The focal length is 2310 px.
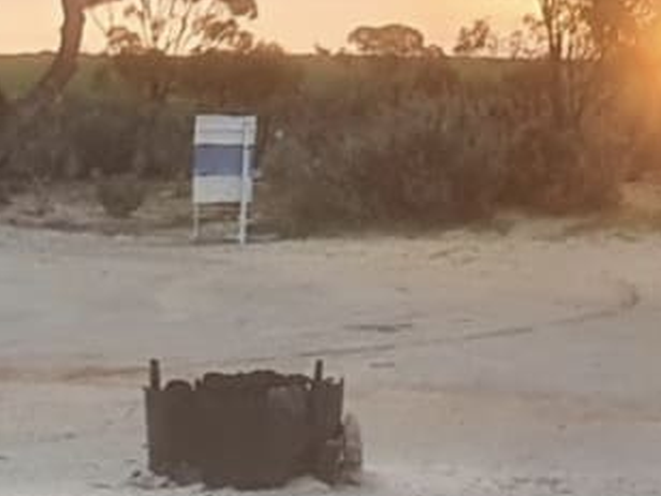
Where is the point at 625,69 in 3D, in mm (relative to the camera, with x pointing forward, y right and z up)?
(38083, 4886, 2949)

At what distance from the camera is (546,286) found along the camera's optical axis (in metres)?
19.4

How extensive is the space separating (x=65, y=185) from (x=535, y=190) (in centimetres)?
1265

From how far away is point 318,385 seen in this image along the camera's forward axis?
8953 mm

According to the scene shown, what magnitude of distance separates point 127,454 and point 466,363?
4.29 meters

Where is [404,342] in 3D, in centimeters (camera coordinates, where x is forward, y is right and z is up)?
(1524, 49, -62)

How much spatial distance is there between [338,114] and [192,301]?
15569mm

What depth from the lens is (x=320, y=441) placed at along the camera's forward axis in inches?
349

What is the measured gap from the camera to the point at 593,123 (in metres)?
31.2

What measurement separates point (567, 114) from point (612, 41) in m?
4.73

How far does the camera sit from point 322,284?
19.7m

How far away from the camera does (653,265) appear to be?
2116 cm

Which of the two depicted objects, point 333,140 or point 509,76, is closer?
point 333,140

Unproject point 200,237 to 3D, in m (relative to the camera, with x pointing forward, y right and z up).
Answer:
(26.17, -1.46, 0.12)

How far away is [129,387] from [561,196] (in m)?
14.6

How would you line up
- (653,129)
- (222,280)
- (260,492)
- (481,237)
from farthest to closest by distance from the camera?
(653,129) → (481,237) → (222,280) → (260,492)

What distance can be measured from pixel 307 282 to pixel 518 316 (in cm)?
332

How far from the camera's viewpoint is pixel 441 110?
27463 mm

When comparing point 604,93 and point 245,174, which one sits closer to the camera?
point 245,174

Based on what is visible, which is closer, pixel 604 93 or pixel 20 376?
pixel 20 376

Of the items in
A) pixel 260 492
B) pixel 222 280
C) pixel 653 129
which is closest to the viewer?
pixel 260 492

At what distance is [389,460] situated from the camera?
9.82m

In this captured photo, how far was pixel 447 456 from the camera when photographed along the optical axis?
32.9ft
